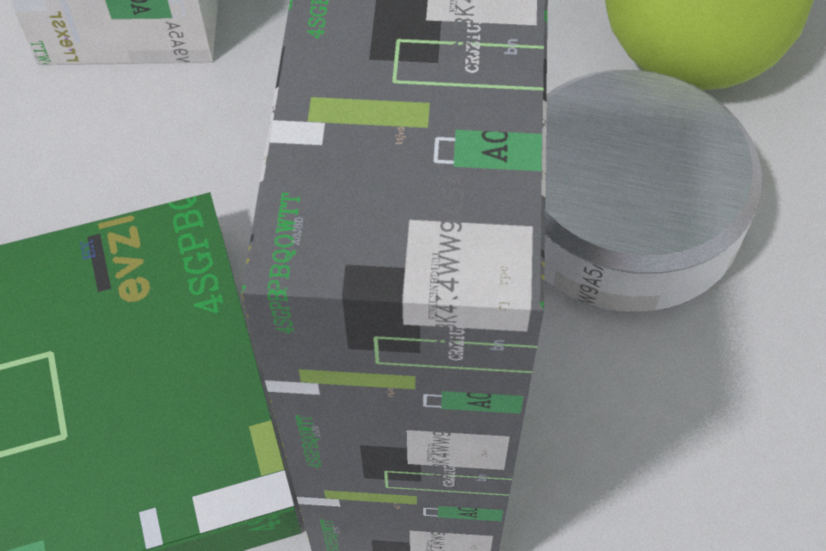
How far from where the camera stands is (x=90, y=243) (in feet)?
1.27

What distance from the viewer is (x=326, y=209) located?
21.9 centimetres

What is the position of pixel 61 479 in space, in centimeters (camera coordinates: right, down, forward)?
(-10.5, 6.1, 34.6)

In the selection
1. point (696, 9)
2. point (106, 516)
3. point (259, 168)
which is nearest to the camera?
point (106, 516)

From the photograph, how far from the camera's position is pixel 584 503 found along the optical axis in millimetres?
365

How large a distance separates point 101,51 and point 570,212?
200 millimetres

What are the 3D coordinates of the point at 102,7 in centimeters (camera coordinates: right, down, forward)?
(-11.6, -10.0, 43.1)

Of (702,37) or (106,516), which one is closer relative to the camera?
(106,516)

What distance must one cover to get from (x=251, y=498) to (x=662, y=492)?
0.424ft

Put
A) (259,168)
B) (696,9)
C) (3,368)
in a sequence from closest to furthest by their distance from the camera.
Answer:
(3,368) → (696,9) → (259,168)

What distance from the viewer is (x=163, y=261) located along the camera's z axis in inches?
15.15

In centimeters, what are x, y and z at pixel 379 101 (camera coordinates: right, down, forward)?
(-0.7, -3.5, 23.2)

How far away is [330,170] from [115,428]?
165 millimetres

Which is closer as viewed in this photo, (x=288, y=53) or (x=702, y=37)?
(x=288, y=53)

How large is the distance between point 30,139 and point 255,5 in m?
0.11

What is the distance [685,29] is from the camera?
0.40 m

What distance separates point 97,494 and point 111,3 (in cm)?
18.8

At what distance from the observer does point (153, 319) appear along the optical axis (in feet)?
1.23

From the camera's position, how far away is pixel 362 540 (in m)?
0.33

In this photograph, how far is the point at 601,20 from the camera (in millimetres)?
469

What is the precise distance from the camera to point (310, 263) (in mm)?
213

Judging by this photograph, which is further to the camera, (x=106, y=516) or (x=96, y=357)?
(x=96, y=357)

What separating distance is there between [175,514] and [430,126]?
0.17 meters
